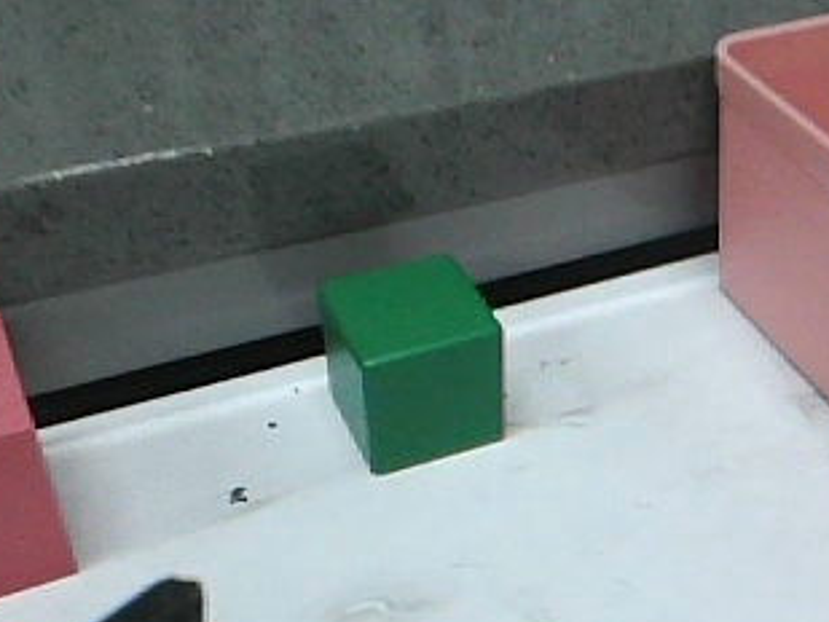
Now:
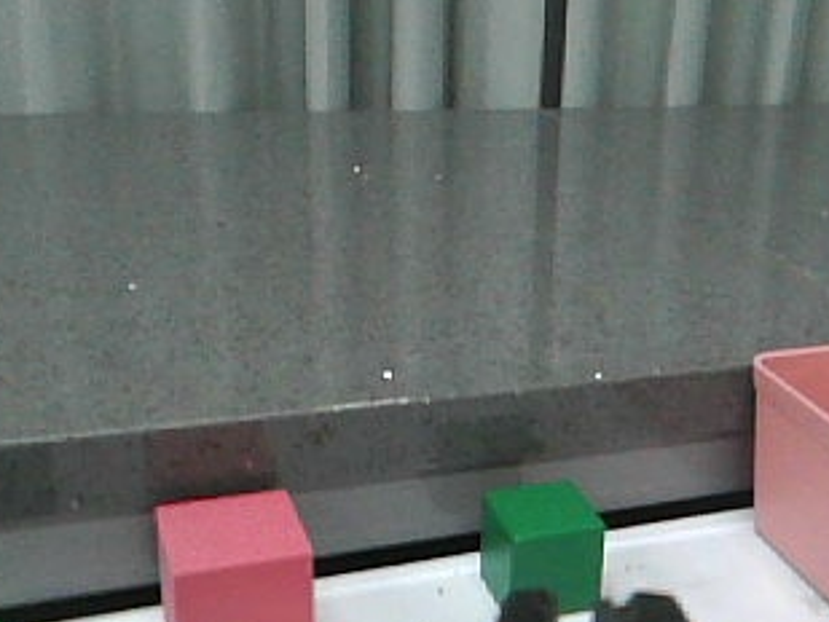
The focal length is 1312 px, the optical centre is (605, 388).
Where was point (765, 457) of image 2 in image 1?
[734, 188]
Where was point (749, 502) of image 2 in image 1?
[713, 247]
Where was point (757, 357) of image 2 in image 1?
[721, 43]
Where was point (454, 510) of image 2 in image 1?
[282, 302]
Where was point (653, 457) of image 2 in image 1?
[571, 198]
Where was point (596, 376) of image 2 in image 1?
[478, 90]
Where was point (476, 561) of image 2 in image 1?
[324, 375]
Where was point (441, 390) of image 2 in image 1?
[231, 130]
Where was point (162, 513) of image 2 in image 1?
out of view
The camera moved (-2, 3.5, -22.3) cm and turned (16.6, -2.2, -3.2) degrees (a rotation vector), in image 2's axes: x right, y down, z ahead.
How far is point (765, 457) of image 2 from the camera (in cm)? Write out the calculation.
Same point in image 1: (734, 188)
Lens distortion: small
With the camera's turn undone = (734, 188) rotated by (-16.6, 2.2, 3.2) degrees = (786, 580)
Parallax in y = 580 - 457 = 123 px
Pixels from centre = 580 - 388 = 192 px
Depth = (focal length × move down - pixels from centre × move ahead) / parallax = (1312 × 3.5 - 192 × (-22.3)) / 123 = (4592 - (-4281.6)) / 123 = 8873.6 / 123 = 72.1 cm
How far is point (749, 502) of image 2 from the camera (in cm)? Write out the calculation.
Same point in image 1: (713, 247)
Lens distortion: small
With the camera's turn undone = (713, 247) rotated by (-16.6, 2.2, 3.2) degrees = (763, 638)
Parallax in y = 638 - 502 = 136 px
Pixels from centre = 638 - 388 = 250 px
Depth = (focal length × move down - pixels from centre × move ahead) / parallax = (1312 × 3.5 - 250 × (-22.3)) / 136 = (4592 - (-5575)) / 136 = 10167 / 136 = 74.8 cm
